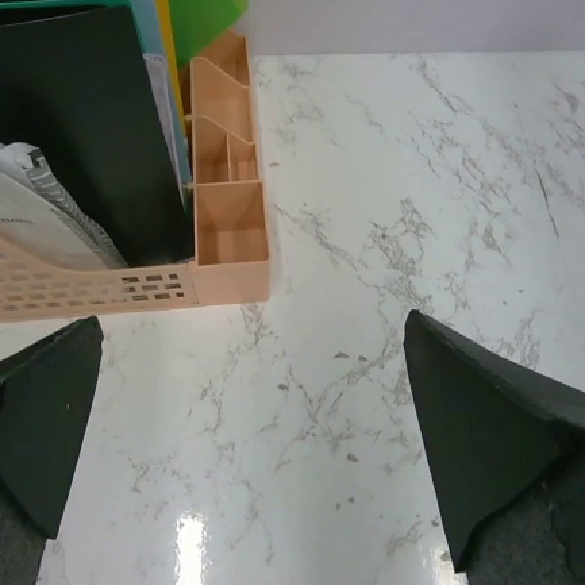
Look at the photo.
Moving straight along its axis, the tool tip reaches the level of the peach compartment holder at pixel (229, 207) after 28.8 centimeters.
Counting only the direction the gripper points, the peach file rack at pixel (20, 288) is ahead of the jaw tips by 19.6 centimeters.
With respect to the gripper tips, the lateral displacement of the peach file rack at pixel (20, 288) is 20.3 centimeters to the left.
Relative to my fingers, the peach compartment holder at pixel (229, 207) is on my left.
